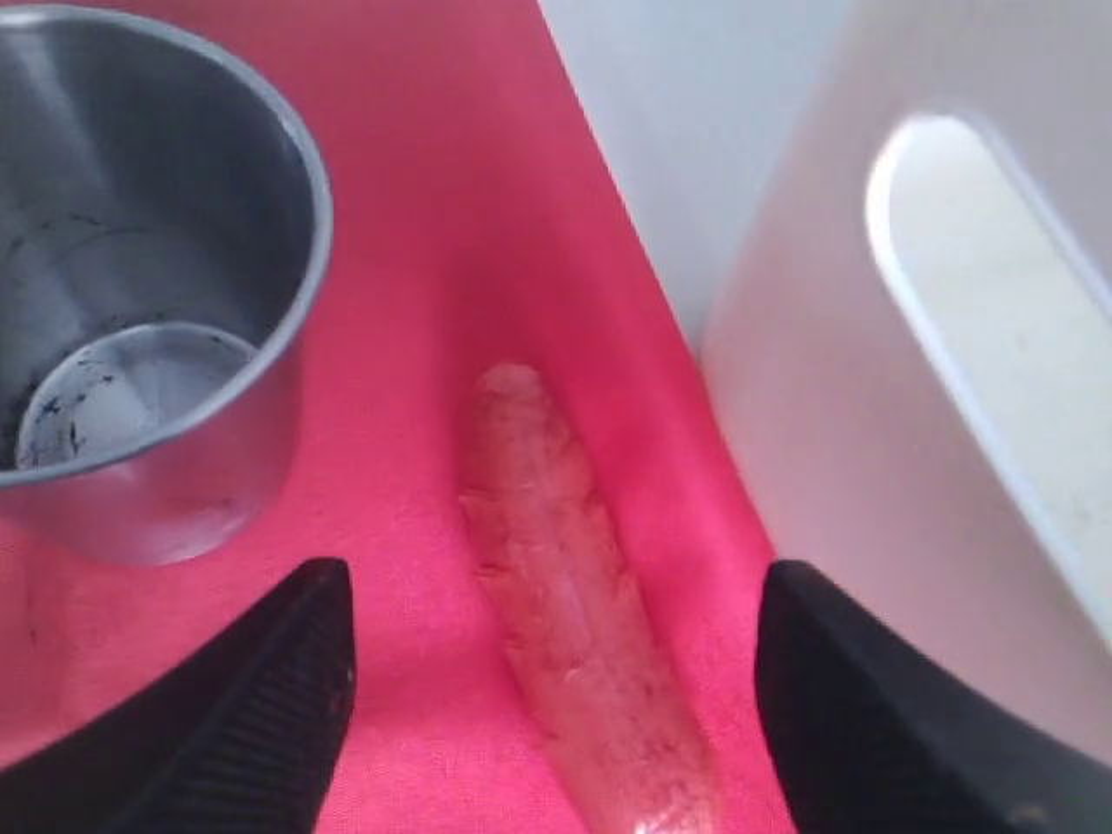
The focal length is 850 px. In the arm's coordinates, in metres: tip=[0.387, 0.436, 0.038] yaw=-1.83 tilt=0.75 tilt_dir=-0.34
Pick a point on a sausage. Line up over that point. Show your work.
Sausage: at (574, 661)
Going straight down, the gripper lands at: (535, 654)
Error right in the image ≈ 0.007 m
Error up in the image ≈ -0.001 m
Image right, in the arm's axes = (cos(yaw), sin(yaw)) = (cos(-1.83), sin(-1.83)) = (-0.256, -0.967)
Image up, in the arm's axes = (-sin(yaw), cos(yaw)) = (0.967, -0.256)
Move = error right · image right + error up · image up = 0.007 · (-0.256, -0.967) + (-0.001) · (0.967, -0.256) = (-0.003, -0.007) m
New position = tip + move = (0.387, 0.436) + (-0.003, -0.007) = (0.384, 0.429) m
Distance to move = √((-0.003)² + (-0.007)²) = 0.008 m
Lined up to begin with (within 0.02 m)? 0.008 < 0.02, so yes
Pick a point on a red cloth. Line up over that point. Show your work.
Red cloth: at (436, 209)
Going straight down, the gripper lands at: (535, 654)
Error right in the image ≈ -0.027 m
Error up in the image ≈ 0.108 m
Image right, in the arm's axes = (cos(yaw), sin(yaw)) = (cos(-1.83), sin(-1.83)) = (-0.256, -0.967)
Image up, in the arm's axes = (-sin(yaw), cos(yaw)) = (0.967, -0.256)
Move = error right · image right + error up · image up = -0.027 · (-0.256, -0.967) + 0.108 · (0.967, -0.256) = (0.111, -0.002) m
New position = tip + move = (0.387, 0.436) + (0.111, -0.002) = (0.498, 0.434) m
Distance to move = √(0.111² + (-0.002)²) = 0.111 m
Lined up to begin with (within 0.02 m)? 0.111 ≥ 0.02, so no
